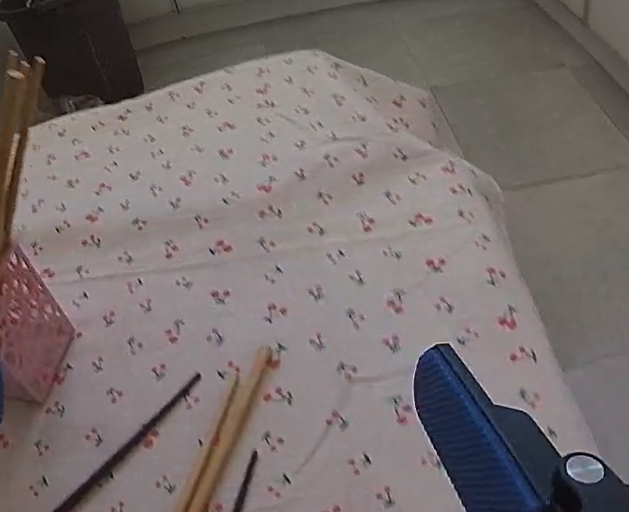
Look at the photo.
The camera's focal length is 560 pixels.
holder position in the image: 4,322
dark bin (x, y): 70,29
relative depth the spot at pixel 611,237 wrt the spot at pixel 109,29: -27.2 cm
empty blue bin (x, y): not in the image
